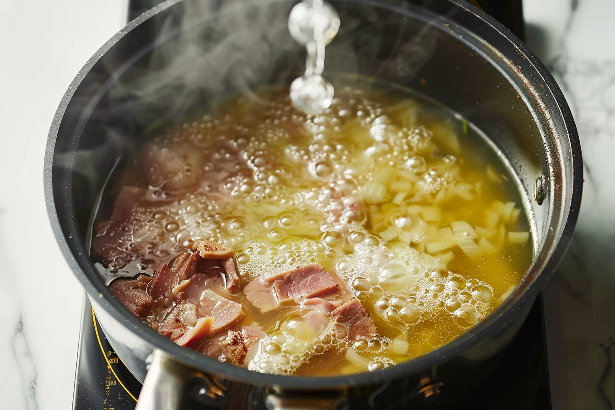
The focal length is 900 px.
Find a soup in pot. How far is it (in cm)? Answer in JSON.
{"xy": [317, 232], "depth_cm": 45.1}
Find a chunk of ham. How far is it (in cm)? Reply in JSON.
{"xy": [290, 288], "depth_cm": 42.2}
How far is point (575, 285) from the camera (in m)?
0.438
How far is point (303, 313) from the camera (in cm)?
41.3
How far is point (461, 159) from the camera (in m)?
0.488
